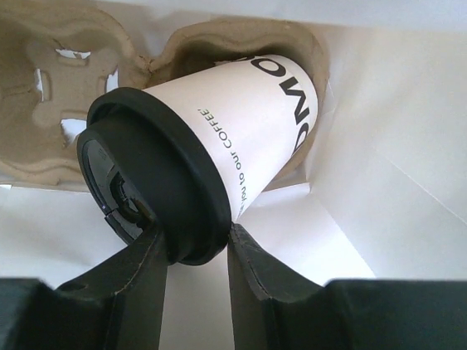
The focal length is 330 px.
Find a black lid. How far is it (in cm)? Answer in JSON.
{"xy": [148, 171], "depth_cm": 12.4}
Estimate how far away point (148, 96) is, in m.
0.133
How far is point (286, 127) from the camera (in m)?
0.172
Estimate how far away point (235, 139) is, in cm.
14.3
